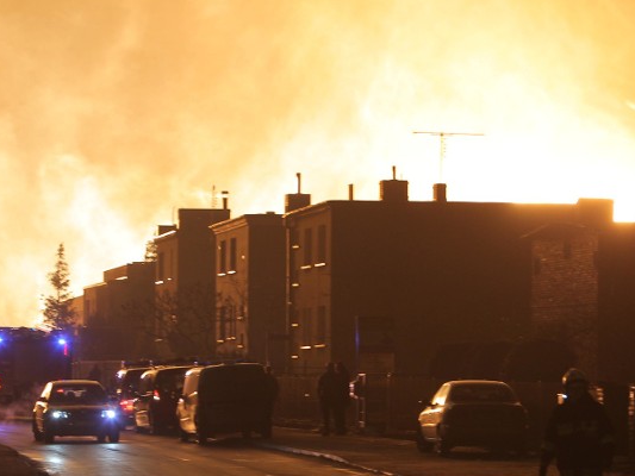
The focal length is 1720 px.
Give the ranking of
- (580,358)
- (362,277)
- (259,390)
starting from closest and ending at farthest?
(259,390), (580,358), (362,277)

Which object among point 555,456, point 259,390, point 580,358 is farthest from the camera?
point 580,358

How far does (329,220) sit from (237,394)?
110ft

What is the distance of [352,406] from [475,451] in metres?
14.8

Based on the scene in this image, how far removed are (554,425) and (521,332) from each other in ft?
168

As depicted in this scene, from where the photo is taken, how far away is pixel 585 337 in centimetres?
6050

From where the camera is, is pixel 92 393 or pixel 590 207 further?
pixel 590 207

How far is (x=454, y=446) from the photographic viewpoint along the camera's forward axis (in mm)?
36605

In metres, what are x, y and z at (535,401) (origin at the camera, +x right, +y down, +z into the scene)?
(5.00, 3.76, 39.53)

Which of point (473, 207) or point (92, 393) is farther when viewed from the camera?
point (473, 207)

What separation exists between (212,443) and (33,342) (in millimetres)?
18915

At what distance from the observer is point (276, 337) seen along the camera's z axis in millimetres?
51844

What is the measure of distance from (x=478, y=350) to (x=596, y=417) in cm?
3395

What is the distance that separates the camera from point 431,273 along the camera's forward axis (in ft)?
253

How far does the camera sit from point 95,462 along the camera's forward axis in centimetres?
3400

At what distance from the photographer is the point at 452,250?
77.5 m

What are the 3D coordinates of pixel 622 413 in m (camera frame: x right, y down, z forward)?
(5.92, 3.41, 33.46)

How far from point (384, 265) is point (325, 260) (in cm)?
259

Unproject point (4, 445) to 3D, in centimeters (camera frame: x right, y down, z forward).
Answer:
(-733, 487, 4007)

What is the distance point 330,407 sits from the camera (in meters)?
46.8

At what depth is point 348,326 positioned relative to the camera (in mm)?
74602

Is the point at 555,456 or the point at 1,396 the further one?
the point at 1,396

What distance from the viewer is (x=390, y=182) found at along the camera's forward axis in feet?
256
